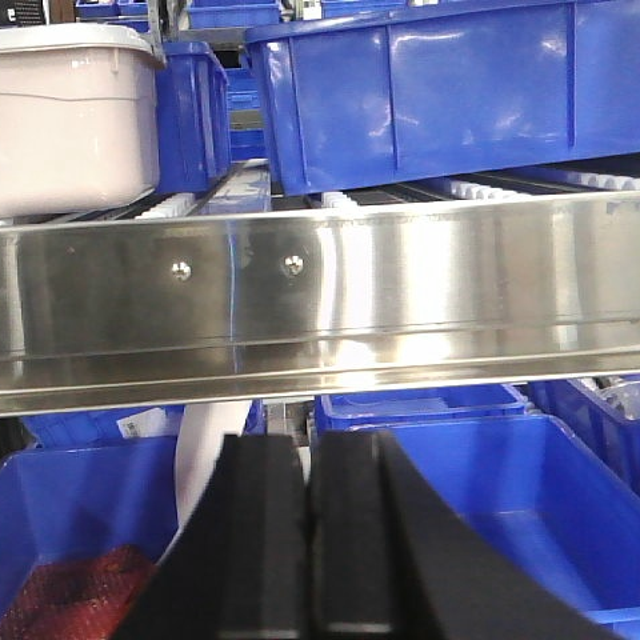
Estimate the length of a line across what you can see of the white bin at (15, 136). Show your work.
Actual size ≈ 14.2 cm
Edges: (7, 30), (22, 215)
Apparent size = √((22 - 7)² + (215 - 30)²) = 186 px
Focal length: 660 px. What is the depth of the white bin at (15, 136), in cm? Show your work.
Depth = focal length · actual size / apparent size = 660 · 14.2 / 186 = 50.4 cm
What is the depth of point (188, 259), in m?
0.331
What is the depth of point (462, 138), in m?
0.675
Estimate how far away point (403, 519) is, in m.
0.087
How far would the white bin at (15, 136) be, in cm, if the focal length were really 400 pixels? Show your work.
Depth = focal length · actual size / apparent size = 400 · 14.2 / 186 = 30.5 cm
